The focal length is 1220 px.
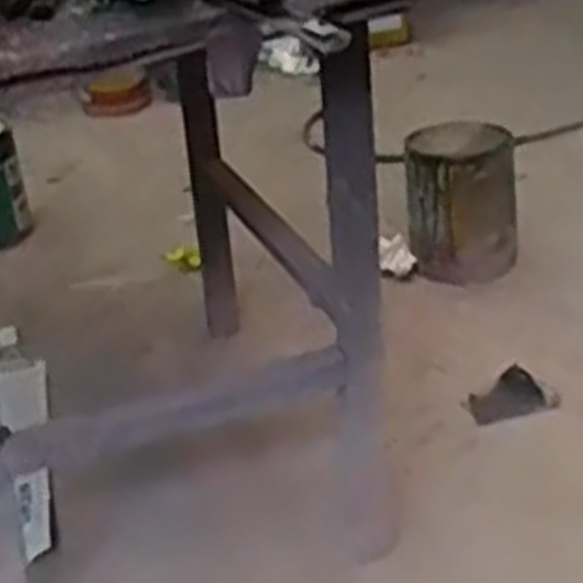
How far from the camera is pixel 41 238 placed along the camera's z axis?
2.12 meters

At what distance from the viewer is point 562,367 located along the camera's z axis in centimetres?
166.6

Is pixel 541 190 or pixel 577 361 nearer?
pixel 577 361

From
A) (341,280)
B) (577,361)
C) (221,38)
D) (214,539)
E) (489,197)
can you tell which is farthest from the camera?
(489,197)

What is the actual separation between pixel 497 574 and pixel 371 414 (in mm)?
207

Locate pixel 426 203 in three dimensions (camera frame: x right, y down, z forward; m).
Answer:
(0.212, -0.139, 1.927)

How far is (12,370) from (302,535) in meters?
0.60

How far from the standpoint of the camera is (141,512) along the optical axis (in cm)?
141.7

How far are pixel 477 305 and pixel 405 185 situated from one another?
245 mm

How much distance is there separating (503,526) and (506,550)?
0.116 feet

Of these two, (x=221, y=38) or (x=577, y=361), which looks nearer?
(x=221, y=38)

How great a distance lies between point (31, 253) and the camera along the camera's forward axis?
213.2 centimetres

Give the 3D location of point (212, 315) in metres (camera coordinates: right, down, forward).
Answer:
(-0.118, 0.036, 1.814)

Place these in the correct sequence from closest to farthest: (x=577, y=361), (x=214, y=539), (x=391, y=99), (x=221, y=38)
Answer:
(x=221, y=38) < (x=214, y=539) < (x=577, y=361) < (x=391, y=99)

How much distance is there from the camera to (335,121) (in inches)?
46.30

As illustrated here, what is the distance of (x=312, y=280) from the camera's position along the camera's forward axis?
1.27 m

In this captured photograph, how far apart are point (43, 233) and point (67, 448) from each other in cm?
101.0

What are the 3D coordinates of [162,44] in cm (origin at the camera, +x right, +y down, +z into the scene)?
(-9.8, -18.8, 91.4)

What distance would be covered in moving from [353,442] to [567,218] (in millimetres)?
927

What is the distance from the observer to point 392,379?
1671 millimetres

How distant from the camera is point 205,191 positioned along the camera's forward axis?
1765mm

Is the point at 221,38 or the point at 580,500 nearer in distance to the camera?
the point at 221,38

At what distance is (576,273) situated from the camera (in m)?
1.94
